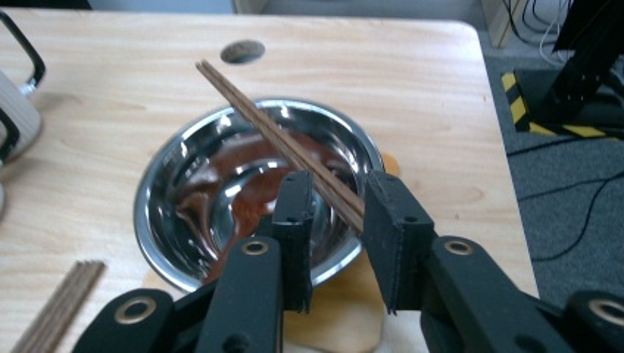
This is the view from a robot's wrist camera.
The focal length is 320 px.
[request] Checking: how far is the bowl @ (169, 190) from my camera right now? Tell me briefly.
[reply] 18.8 centimeters.
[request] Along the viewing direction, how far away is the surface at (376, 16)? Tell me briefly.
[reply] Its depth is about 161.9 centimeters.
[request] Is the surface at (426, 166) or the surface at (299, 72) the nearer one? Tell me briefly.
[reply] It's the surface at (426, 166).
